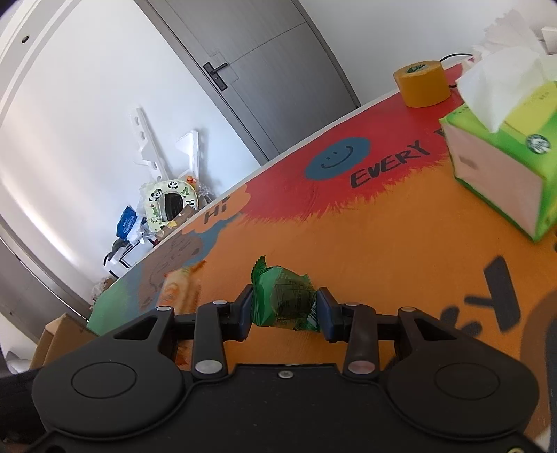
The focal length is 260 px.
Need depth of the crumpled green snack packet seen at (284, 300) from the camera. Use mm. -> Maybe 128 mm.
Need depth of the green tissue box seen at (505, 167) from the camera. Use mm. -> Maybe 106 mm.
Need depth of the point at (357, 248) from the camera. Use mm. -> Maybe 197 mm.
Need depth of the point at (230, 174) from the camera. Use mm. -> Maybe 1830 mm.
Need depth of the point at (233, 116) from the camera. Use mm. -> Maybe 1610 mm.
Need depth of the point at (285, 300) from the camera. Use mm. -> Maybe 128 mm.
